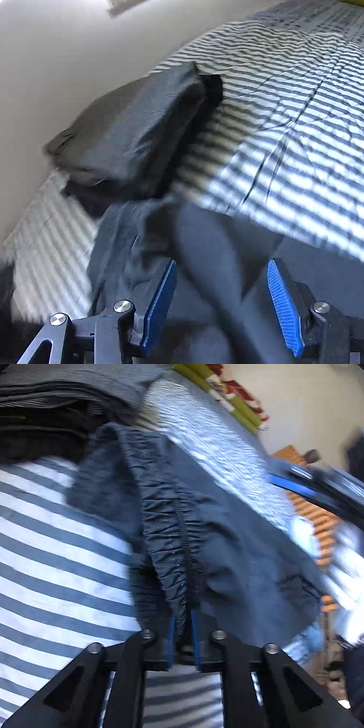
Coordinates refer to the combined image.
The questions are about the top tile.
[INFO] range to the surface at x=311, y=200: 0.23 m
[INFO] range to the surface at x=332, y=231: 0.20 m
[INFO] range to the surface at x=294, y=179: 0.25 m
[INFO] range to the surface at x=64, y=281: 0.33 m
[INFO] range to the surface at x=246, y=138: 0.31 m
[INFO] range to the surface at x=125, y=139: 0.30 m
